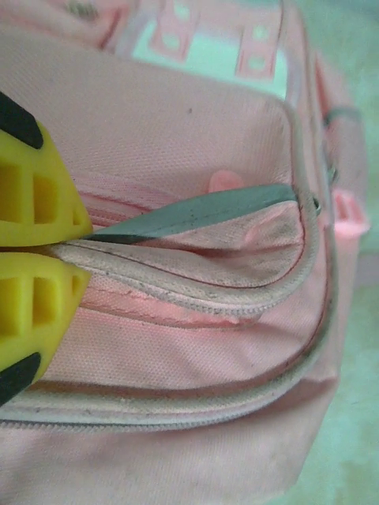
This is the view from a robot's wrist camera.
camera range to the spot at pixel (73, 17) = 19.2 cm
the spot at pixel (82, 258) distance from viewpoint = 7.6 cm
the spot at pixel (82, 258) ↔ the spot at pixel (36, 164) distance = 2.4 cm
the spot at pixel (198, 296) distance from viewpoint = 8.5 cm
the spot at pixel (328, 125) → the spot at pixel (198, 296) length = 22.1 cm
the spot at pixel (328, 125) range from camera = 24.4 cm
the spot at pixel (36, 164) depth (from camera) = 6.3 cm
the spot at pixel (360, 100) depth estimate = 35.3 cm
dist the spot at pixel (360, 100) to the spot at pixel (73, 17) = 31.6 cm
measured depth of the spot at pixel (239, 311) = 9.2 cm
